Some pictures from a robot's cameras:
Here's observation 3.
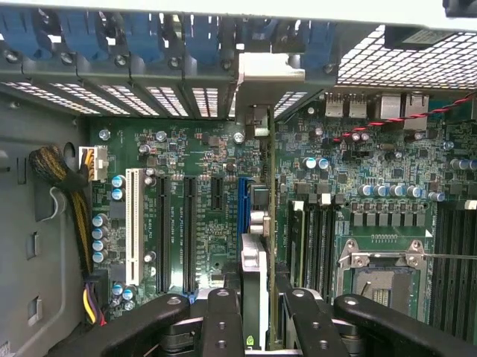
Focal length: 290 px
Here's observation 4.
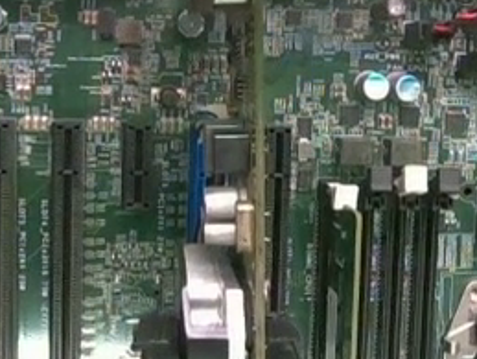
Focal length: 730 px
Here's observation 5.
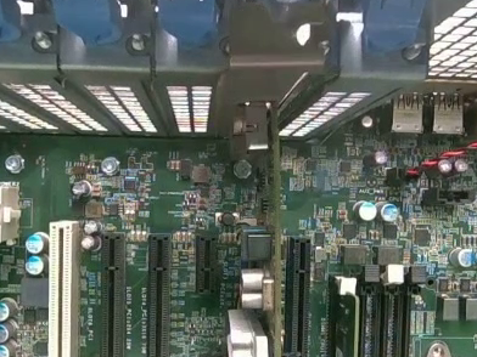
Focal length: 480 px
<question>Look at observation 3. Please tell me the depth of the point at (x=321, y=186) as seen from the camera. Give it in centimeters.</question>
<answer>22.8 cm</answer>
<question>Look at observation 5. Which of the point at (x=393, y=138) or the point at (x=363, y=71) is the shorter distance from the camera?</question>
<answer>The point at (x=363, y=71)</answer>
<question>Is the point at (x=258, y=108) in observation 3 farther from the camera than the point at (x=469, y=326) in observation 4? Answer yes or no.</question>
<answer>No</answer>
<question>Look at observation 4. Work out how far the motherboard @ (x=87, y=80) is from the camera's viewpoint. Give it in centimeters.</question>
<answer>21.3 cm</answer>
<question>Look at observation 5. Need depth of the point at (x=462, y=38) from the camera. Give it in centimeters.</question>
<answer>14.3 cm</answer>
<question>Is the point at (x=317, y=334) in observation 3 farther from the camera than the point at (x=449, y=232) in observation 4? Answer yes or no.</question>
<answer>No</answer>
